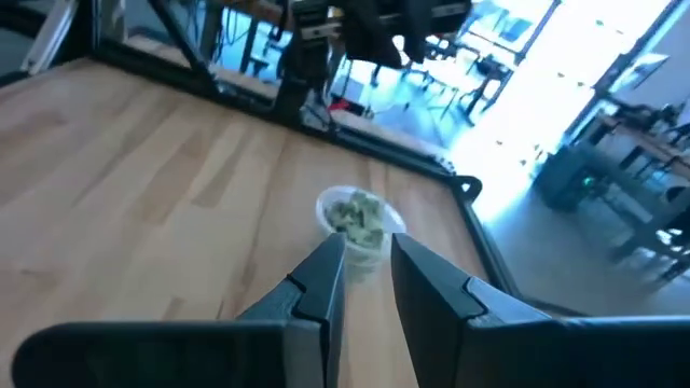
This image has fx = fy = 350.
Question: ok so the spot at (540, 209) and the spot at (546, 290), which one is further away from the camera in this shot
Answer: The spot at (540, 209)

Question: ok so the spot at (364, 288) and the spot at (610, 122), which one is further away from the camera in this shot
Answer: The spot at (610, 122)

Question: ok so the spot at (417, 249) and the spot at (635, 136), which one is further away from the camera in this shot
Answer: The spot at (635, 136)

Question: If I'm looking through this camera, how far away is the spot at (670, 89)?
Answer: Approximately 3.10 m

